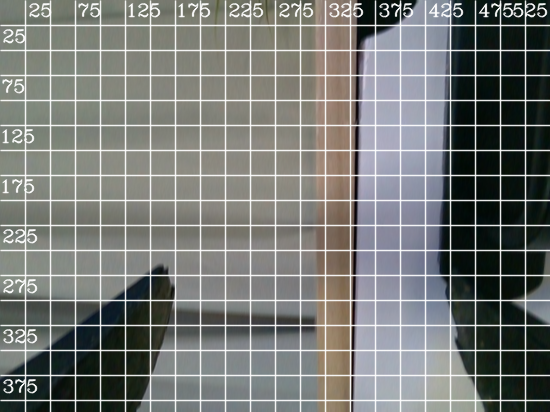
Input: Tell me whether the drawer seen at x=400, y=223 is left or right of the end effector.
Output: Right.
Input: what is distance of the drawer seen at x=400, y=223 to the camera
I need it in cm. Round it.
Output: About 10 cm.
